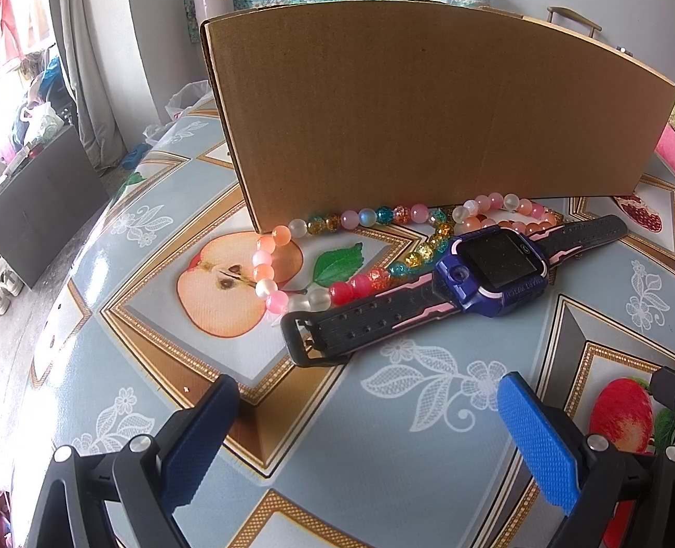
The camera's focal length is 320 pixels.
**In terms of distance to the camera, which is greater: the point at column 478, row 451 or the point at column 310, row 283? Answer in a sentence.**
Of the point at column 478, row 451 and the point at column 310, row 283, the one with the larger depth is the point at column 310, row 283.

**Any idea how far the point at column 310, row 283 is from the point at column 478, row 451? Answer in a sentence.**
The estimated distance from the point at column 478, row 451 to the point at column 310, row 283 is 9.5 centimeters.

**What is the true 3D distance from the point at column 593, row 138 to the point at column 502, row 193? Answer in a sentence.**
The estimated distance from the point at column 502, row 193 to the point at column 593, row 138 is 6.9 centimeters.

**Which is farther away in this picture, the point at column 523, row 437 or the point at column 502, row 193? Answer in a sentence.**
Looking at the point at column 523, row 437 and the point at column 502, row 193, the one further back is the point at column 502, row 193.

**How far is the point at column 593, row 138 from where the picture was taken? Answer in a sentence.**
From where the picture was taken, the point at column 593, row 138 is about 12.2 centimeters away.

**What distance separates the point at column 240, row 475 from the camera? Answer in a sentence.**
The point at column 240, row 475 has a depth from the camera of 9.0 centimeters.

